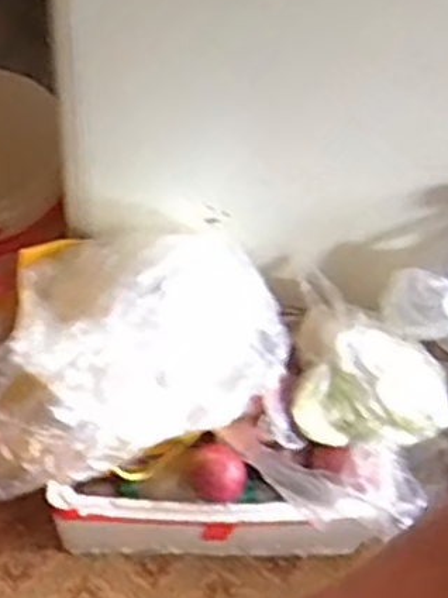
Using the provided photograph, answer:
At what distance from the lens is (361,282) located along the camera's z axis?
135.6cm

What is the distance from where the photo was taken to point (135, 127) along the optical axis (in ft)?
3.447

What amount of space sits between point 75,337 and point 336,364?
415mm

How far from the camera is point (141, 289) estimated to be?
1.018 meters

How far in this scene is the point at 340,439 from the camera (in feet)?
4.309

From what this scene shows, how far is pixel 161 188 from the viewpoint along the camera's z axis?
1142 mm

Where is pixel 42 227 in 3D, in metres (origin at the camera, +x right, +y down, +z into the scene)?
(-0.291, -0.114, 1.361)

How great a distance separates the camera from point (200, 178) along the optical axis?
1156 mm

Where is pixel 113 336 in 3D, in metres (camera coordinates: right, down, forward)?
(-0.124, 0.041, 0.963)

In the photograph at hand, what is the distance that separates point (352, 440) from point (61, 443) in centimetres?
50.6

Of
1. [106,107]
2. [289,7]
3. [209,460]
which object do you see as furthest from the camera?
[209,460]

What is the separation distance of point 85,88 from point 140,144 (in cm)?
12.4

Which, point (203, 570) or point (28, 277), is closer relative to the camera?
point (28, 277)

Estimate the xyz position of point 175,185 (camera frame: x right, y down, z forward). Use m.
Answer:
(-0.065, -0.153, 1.146)

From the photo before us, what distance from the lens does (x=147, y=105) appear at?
1027 mm

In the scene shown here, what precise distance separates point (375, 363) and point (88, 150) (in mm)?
521

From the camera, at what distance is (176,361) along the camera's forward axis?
101.5 centimetres

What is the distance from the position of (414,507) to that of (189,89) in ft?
2.009

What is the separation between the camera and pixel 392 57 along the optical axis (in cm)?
102.8

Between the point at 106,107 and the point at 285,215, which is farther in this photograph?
the point at 285,215

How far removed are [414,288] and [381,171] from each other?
0.178 metres

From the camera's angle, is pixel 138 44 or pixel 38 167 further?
pixel 38 167

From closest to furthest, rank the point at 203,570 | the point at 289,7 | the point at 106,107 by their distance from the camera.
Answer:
the point at 289,7 < the point at 106,107 < the point at 203,570
